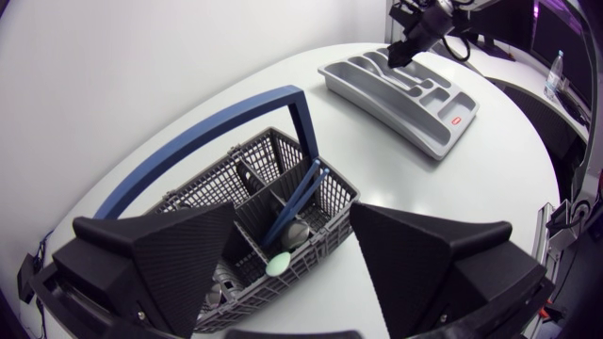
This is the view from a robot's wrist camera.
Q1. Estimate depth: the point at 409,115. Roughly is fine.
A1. approx. 16 inches

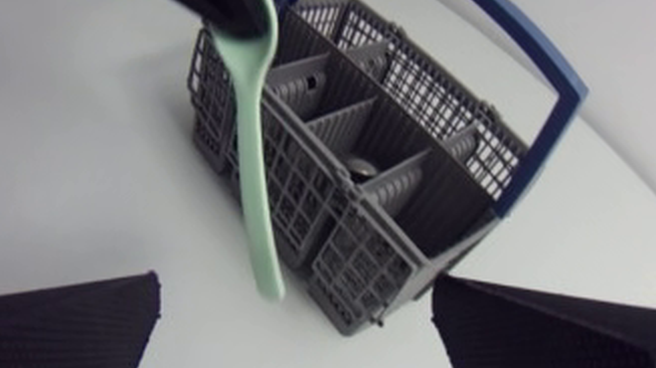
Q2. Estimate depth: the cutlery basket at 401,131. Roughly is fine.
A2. approx. 12 inches

